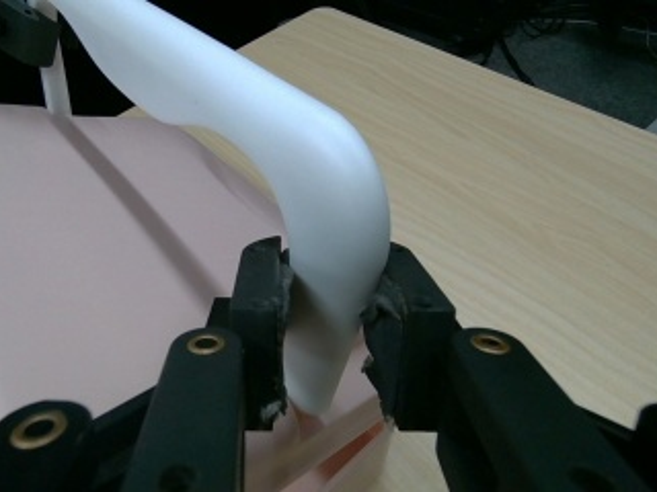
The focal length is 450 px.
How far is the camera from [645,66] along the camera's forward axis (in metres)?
1.519

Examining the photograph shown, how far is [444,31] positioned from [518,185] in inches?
55.57

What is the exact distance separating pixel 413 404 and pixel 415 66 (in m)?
0.538

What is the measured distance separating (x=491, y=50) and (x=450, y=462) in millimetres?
1788

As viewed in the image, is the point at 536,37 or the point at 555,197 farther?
the point at 536,37

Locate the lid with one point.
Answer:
(37,269)

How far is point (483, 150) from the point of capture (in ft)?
1.488

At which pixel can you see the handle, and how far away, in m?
(261, 113), 0.083 m

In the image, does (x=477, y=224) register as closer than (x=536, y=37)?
Yes

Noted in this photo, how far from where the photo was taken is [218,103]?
0.294 ft

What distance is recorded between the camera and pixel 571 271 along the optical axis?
366 millimetres

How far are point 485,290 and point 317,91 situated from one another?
0.311 m

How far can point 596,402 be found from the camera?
307 mm

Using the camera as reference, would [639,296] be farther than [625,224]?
No

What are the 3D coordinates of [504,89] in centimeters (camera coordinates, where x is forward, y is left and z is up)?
(51.1, -19.2, 17.3)

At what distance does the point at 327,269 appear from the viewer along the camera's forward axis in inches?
3.36

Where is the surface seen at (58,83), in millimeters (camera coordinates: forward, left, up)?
(197, 127, 77)

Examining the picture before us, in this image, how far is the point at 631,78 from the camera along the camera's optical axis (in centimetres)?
148.8

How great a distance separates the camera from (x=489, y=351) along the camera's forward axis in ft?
0.236
